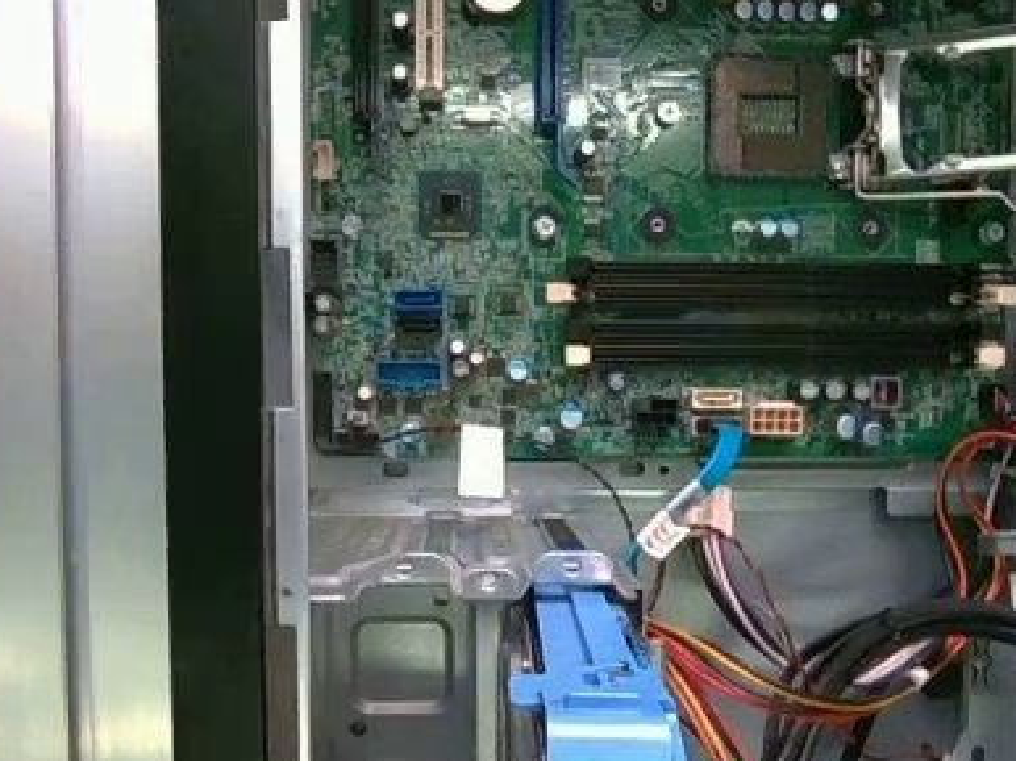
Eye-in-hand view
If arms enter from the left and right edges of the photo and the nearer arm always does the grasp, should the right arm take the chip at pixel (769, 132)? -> yes
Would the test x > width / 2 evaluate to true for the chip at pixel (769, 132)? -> yes
